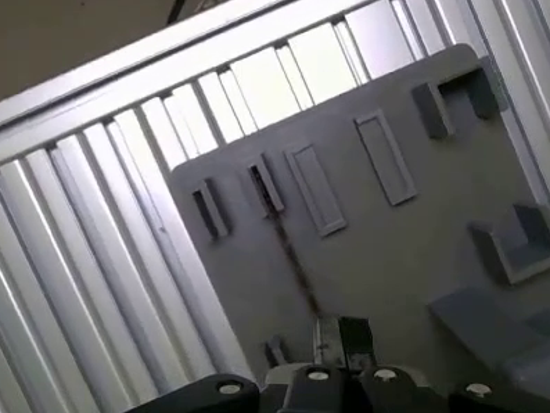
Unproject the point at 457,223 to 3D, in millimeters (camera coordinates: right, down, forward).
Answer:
(115, 11, 341)

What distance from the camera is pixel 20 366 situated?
359 mm

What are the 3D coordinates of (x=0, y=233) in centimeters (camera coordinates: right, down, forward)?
(-17.3, 1.7, 35.1)

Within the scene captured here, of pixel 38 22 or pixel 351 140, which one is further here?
pixel 38 22

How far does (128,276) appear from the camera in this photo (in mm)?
353

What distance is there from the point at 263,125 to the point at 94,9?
884mm

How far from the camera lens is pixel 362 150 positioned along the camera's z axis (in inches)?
13.24

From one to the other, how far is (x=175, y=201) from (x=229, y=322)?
3.29 inches

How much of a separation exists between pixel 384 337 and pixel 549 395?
14.4 centimetres

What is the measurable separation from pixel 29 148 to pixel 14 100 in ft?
0.102

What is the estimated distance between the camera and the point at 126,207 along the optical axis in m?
0.350

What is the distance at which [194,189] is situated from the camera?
320 mm

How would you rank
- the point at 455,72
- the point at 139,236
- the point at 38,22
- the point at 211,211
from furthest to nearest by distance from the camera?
the point at 38,22 > the point at 139,236 > the point at 211,211 > the point at 455,72

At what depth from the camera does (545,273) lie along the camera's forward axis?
343 millimetres

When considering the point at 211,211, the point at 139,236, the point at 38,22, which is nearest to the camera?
the point at 211,211

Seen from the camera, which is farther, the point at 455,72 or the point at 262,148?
the point at 262,148

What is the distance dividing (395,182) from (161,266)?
15.6 centimetres

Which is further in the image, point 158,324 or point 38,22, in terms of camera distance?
point 38,22

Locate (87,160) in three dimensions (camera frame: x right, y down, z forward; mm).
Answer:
(-117, -29, 348)

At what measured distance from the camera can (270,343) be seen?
0.342 metres

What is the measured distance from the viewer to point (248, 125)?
0.346 metres

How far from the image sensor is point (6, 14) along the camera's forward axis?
1.090m

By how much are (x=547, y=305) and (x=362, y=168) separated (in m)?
0.150
